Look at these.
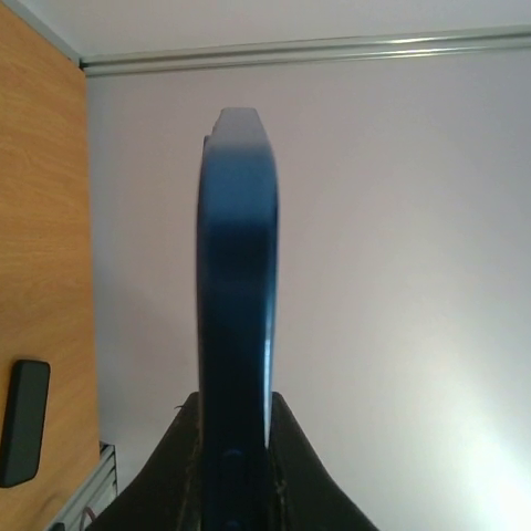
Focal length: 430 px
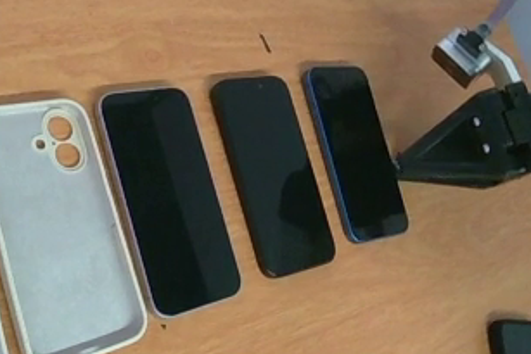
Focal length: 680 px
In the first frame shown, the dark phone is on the left.
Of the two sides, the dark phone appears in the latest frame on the left.
